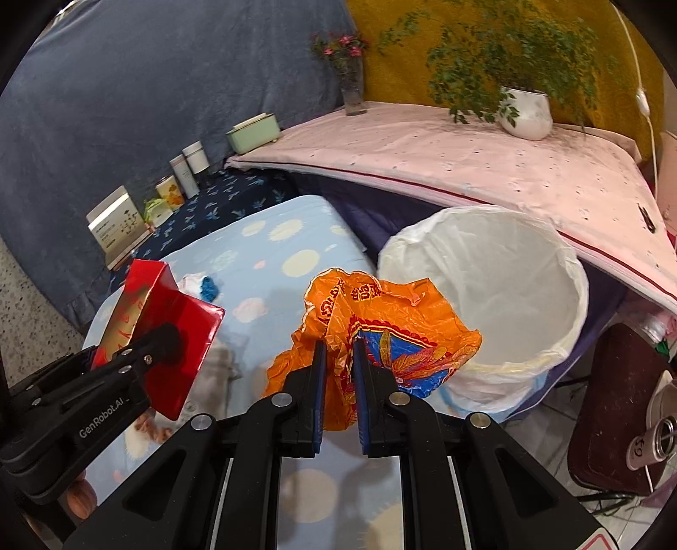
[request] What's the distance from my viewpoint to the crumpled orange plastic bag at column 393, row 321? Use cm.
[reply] 13.6 centimeters.
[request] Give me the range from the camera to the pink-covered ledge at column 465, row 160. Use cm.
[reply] 42.0 centimeters.
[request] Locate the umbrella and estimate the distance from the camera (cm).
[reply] Can't see any umbrella.
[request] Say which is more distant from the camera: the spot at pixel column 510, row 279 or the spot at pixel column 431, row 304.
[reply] The spot at pixel column 510, row 279.
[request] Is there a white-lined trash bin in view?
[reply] Yep.
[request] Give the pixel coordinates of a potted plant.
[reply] column 525, row 110
